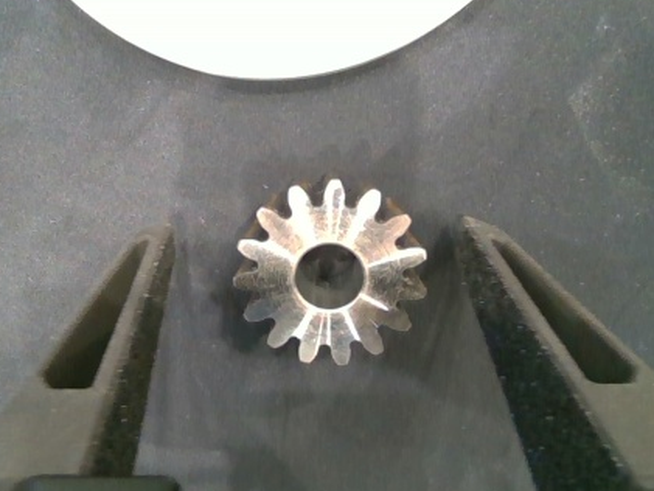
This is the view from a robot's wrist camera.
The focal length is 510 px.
**Question:** Report the depth value at the planetary gear near (331, 272). I need it in centimeters. Number only.
**Answer:** 12

**Question:** depth from camera for the surface at (563, 268)
I need it in centimeters. Number only.
**Answer:** 14

**Question:** Where along the depth axis is the surface at (148, 288), counting from the camera (centimeters)? Number only.
**Answer:** 9

